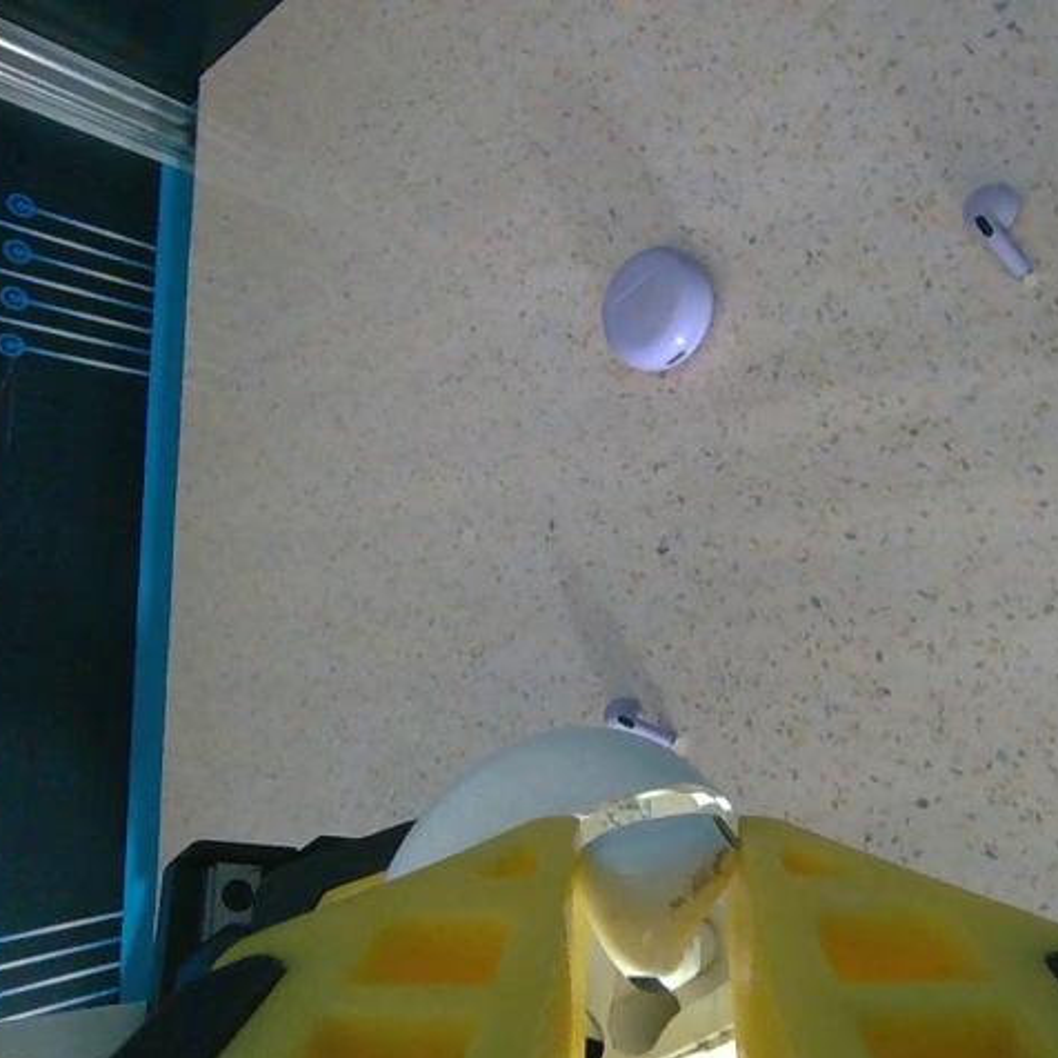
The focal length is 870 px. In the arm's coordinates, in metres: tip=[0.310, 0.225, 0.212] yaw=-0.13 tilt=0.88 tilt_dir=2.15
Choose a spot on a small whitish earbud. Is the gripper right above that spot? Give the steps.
Small whitish earbud: at (990, 212)
Going straight down, the gripper lands at: (658, 865)
Error right in the picture ≈ -0.012 m (as if seen from straight overhead; perspective puts the point's pixel right of the landing spot)
Error up in the picture ≈ 0.164 m
Picture right, in the arm's axes = (cos(yaw), sin(yaw)) = (cos(-0.13), sin(-0.13)) = (0.992, -0.130)
Picture up, in the arm's axes = (-sin(yaw), cos(yaw)) = (0.130, 0.992)
Move = error right · picture right + error up · picture up = -0.012 · (0.992, -0.130) + 0.164 · (0.130, 0.992) = (0.009, 0.164) m
Target = tip + move = (0.310, 0.225) + (0.009, 0.164) = (0.319, 0.389) m
Distance to move = √(0.009² + 0.164²) = 0.164 m
Lined up (within 0.02 m)? 0.164 ≥ 0.02, so no
